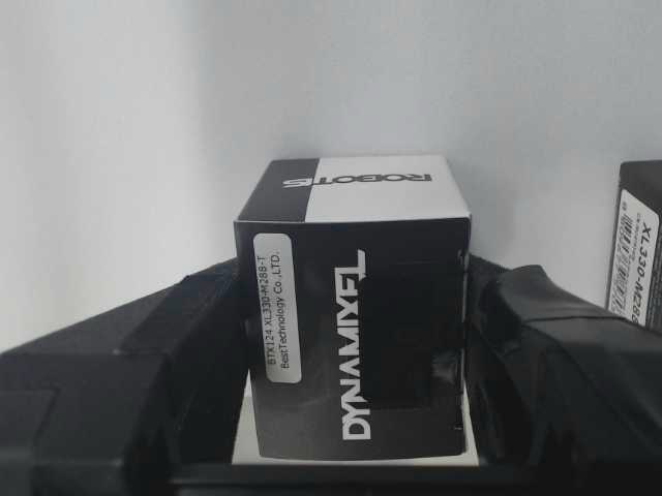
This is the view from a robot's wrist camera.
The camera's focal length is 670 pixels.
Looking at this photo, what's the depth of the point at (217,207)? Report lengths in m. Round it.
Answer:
0.18 m
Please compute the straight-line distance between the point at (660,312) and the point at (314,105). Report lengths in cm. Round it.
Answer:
9 cm
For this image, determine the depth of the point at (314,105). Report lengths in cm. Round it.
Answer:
17 cm
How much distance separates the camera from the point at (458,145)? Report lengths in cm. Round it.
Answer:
17 cm
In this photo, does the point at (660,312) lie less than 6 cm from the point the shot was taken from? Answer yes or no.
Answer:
no
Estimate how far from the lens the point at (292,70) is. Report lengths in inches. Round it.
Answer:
6 in
